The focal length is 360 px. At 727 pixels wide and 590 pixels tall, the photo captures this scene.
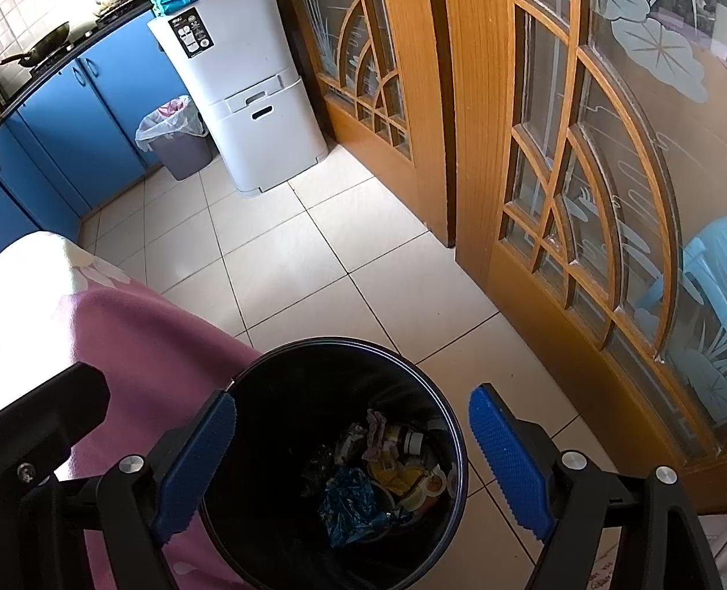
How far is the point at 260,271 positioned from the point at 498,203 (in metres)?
0.663

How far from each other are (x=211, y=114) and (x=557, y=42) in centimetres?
94.8

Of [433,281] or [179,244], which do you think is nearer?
[433,281]

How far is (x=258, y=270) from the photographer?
966mm

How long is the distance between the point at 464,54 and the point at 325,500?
0.614m

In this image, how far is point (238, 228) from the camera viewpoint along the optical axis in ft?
3.555

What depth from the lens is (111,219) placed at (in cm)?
134.1

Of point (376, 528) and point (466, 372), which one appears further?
point (466, 372)

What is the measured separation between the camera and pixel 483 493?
56.8cm

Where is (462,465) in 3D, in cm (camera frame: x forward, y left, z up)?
(20.9, -6.6, -11.1)

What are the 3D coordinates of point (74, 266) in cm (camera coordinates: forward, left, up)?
(21.0, 22.5, 2.3)

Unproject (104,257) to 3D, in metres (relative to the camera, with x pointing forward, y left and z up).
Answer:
(1.195, 1.072, 0.157)

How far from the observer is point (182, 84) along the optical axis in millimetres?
1209

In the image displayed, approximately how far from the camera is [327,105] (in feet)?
3.516

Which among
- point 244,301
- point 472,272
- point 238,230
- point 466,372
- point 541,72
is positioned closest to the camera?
point 541,72

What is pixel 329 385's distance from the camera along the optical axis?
1.144 ft

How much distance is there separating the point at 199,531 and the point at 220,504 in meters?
0.053

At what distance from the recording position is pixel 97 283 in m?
0.217

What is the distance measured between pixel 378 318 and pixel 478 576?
0.602 metres

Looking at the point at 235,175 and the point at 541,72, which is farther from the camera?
the point at 235,175

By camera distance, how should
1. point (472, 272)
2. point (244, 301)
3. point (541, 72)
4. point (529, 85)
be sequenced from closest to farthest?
point (541, 72)
point (529, 85)
point (472, 272)
point (244, 301)

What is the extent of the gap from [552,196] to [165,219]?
1.309 m

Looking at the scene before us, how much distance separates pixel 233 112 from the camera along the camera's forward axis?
0.906 m
